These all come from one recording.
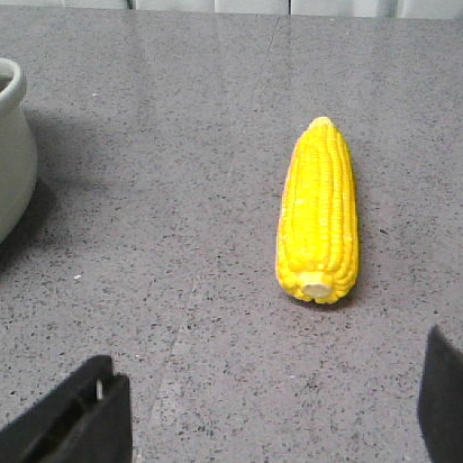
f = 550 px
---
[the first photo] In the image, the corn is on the right.
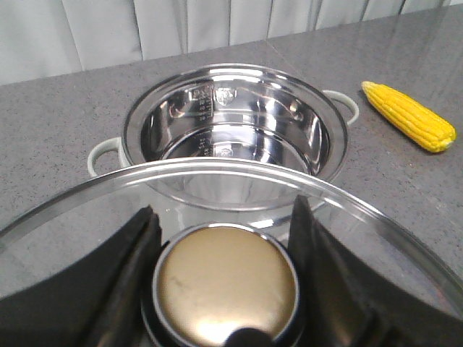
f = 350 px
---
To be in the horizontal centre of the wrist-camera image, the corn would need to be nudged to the left.
